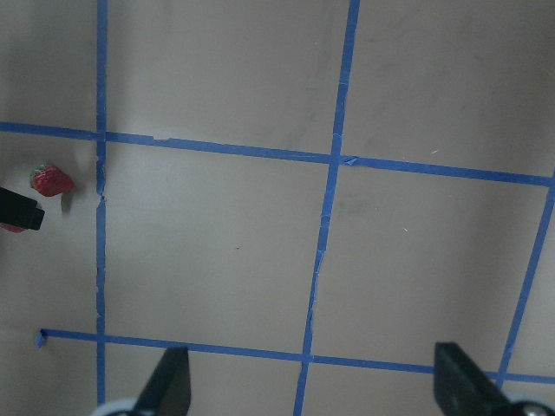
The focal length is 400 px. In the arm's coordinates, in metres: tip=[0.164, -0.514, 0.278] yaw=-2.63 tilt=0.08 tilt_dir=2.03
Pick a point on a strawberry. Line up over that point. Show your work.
Strawberry: at (48, 179)
Spot straight below the gripper: (293, 216)
Gap right in the image ≈ -0.243 m
Gap up in the image ≈ 0.048 m
Image right, in the arm's axes = (cos(yaw), sin(yaw)) = (cos(-2.63), sin(-2.63)) = (-0.872, -0.490)
Image up, in the arm's axes = (-sin(yaw), cos(yaw)) = (0.490, -0.872)
Move = gap right × image right + gap up × image up = -0.243 × (-0.872, -0.490) + 0.048 × (0.490, -0.872) = (0.235, 0.077) m
Target = tip + move = (0.164, -0.514) + (0.235, 0.077) = (0.399, -0.437) m
Distance to move = √(0.235² + 0.077²) = 0.247 m
Lined up before moving (within 0.02 m)? 0.247 ≥ 0.02, so no
